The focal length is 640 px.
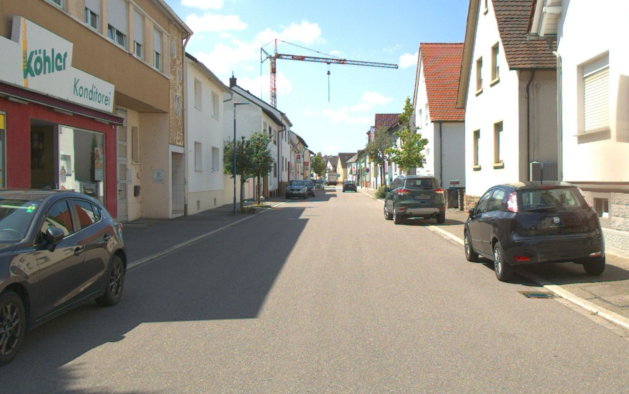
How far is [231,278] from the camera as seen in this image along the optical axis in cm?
1035

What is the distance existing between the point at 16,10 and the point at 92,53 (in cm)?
416

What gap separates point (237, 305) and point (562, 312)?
3.98m

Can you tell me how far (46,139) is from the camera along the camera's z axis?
1828cm

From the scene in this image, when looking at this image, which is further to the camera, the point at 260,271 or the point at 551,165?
the point at 551,165

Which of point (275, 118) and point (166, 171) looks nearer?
point (166, 171)

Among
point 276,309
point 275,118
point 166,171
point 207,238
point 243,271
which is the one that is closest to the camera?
point 276,309

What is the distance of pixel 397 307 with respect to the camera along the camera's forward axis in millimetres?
7776

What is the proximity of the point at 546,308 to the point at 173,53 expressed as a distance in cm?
2123

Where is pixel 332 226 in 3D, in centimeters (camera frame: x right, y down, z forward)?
(59, 93, 2139)

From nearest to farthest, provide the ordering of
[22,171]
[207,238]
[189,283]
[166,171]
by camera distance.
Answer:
[189,283], [22,171], [207,238], [166,171]

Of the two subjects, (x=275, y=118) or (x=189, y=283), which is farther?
(x=275, y=118)

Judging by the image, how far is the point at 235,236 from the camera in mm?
18375

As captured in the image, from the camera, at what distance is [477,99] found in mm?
25309

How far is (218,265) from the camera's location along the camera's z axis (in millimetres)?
12094

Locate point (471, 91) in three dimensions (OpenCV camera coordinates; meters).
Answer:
(6.61, -4.21, 26.37)

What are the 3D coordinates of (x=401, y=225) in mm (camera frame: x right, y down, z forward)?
(2960, 918, 21612)

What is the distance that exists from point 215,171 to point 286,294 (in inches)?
1085

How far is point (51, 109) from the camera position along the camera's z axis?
14.4m

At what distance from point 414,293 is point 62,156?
986 cm

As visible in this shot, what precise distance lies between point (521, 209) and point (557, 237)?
65 centimetres

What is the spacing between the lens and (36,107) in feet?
44.9

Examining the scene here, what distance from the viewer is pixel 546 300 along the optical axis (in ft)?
27.3
